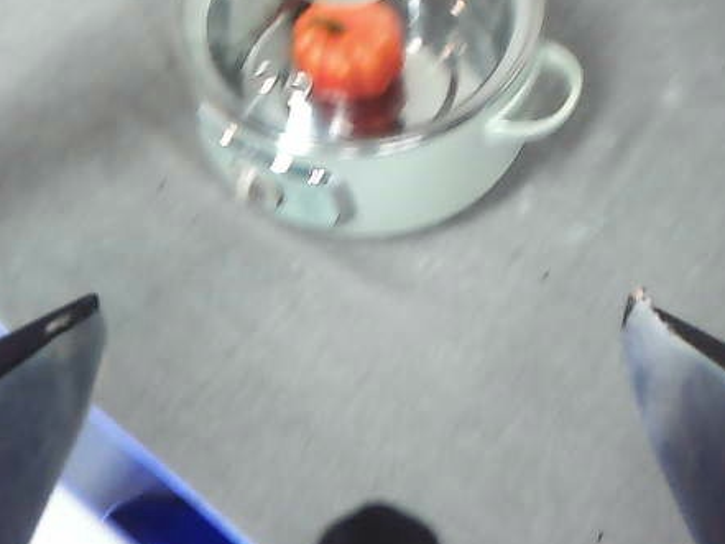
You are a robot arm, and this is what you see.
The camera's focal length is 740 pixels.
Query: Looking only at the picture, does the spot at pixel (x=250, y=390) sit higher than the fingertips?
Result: no
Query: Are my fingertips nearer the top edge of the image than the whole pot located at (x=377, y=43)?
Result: no
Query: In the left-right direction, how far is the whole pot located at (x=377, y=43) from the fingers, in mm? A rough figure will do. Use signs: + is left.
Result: -8
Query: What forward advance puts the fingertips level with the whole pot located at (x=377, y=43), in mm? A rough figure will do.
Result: 384
